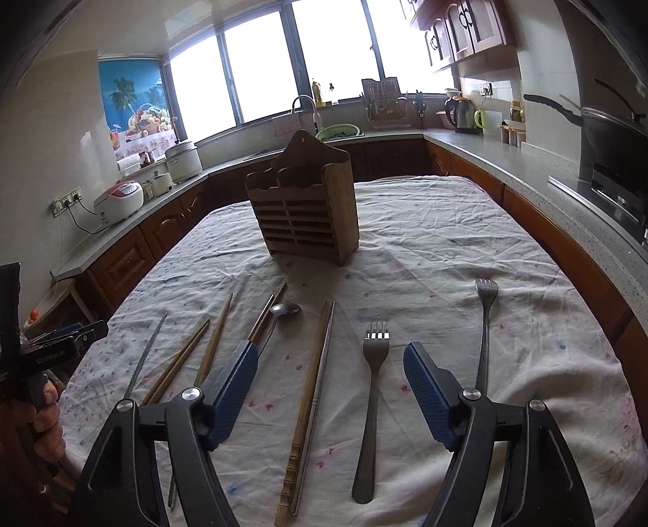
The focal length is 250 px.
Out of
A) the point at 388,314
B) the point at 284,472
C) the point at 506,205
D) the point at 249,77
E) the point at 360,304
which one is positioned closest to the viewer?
the point at 284,472

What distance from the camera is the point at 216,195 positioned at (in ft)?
5.19

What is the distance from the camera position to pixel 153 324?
31.5cm

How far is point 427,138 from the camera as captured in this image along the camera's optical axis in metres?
1.12

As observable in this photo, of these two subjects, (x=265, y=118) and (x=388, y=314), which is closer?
(x=388, y=314)

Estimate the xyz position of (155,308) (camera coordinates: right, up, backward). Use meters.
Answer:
(-0.295, -0.051, -0.347)

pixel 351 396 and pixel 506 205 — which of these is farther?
pixel 506 205

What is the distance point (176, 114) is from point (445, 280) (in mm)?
2816

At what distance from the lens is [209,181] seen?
1520 mm

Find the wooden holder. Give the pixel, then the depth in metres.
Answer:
(308,211), 0.320 metres

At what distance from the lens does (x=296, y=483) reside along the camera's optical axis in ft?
0.43

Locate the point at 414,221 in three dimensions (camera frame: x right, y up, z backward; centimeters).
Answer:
(14.9, 9.9, -41.2)

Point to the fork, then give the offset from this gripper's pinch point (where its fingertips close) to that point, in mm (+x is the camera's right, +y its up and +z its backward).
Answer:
(371,410), offset (32, -68, -47)

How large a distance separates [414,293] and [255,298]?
20.1 cm

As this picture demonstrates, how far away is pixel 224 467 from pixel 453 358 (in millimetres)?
219

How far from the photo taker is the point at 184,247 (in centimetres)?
53.6

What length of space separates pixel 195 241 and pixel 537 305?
2.207 ft

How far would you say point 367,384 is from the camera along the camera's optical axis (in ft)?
0.65

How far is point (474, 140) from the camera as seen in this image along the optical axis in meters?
0.90
